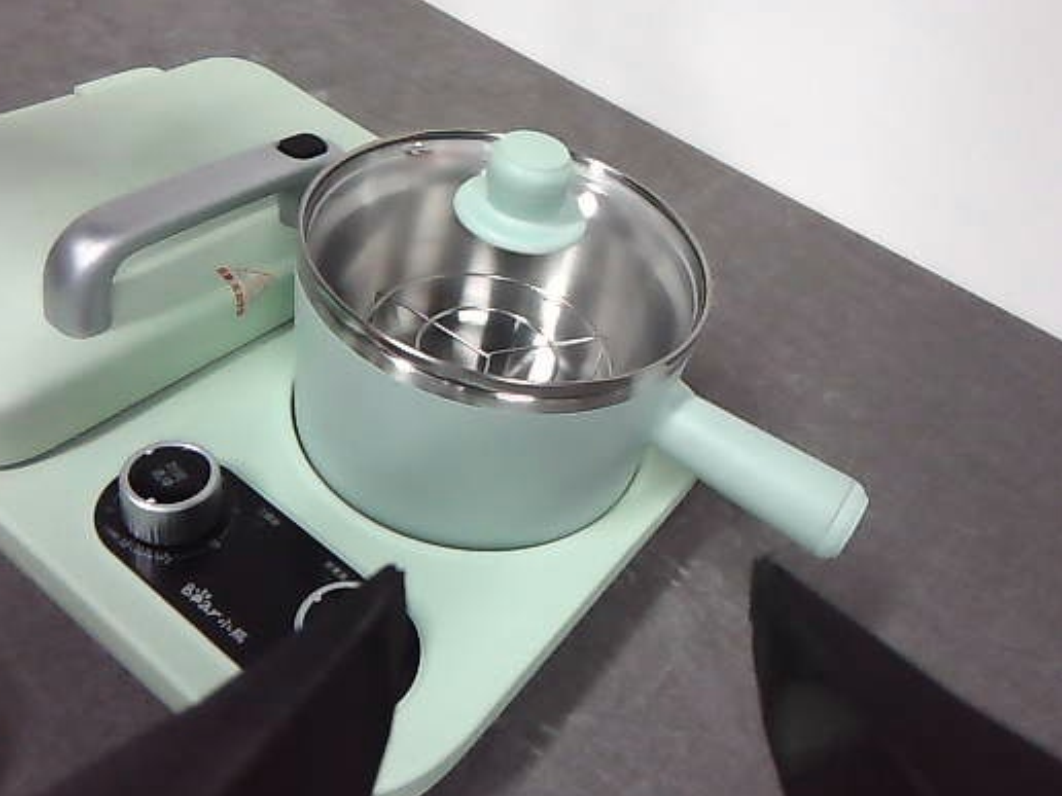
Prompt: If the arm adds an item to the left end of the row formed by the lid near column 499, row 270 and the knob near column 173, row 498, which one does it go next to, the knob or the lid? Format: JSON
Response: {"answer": "the knob"}

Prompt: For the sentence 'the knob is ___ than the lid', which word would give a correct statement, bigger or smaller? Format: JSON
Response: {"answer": "smaller"}

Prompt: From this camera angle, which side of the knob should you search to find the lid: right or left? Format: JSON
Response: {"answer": "right"}

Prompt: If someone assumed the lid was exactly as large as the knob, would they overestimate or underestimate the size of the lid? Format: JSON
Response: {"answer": "underestimate"}

